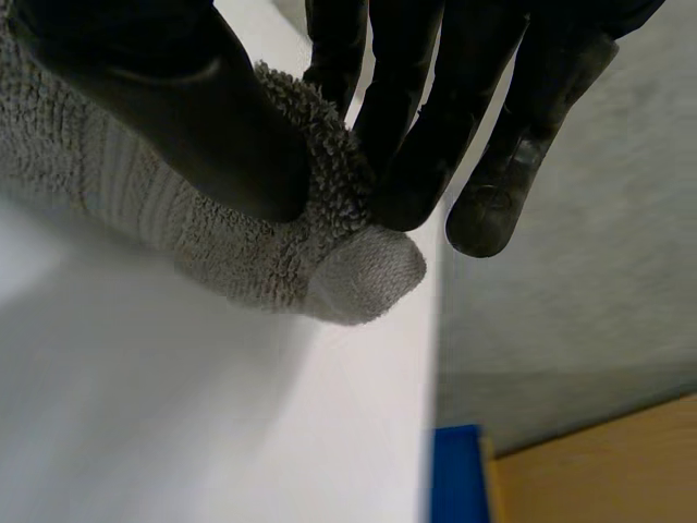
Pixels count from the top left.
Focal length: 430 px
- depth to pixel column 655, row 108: 535 millimeters
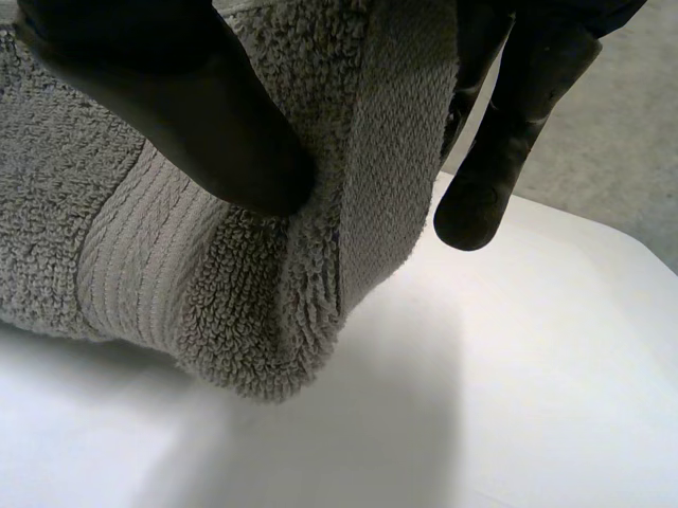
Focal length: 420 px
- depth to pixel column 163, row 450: 149 millimeters
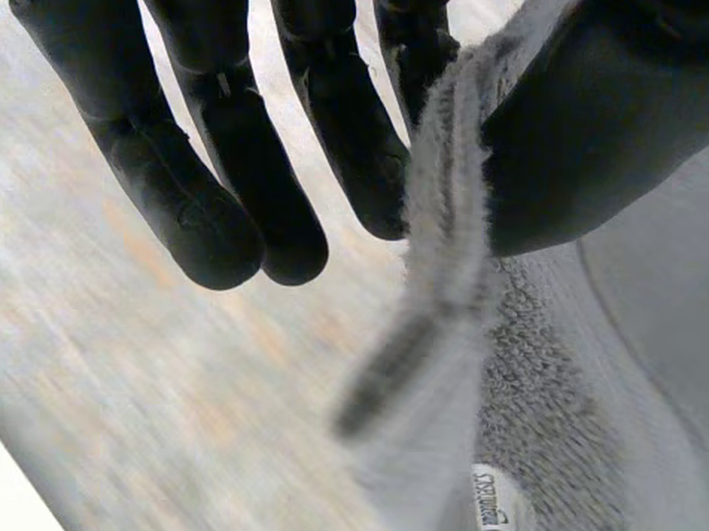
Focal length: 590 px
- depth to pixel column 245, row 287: 605 millimeters
